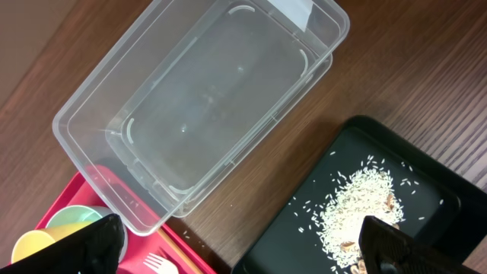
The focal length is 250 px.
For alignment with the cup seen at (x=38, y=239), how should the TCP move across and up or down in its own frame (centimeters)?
25.1cm left, 17.0cm down

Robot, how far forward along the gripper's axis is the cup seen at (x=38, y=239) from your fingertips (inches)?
Around 5.8in

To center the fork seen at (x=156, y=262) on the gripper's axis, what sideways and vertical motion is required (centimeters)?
12.5cm left, 24.7cm down

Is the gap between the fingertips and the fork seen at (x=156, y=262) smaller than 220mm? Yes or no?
No

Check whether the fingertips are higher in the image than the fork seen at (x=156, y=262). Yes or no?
Yes

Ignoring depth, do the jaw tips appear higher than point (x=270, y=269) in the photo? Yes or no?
Yes

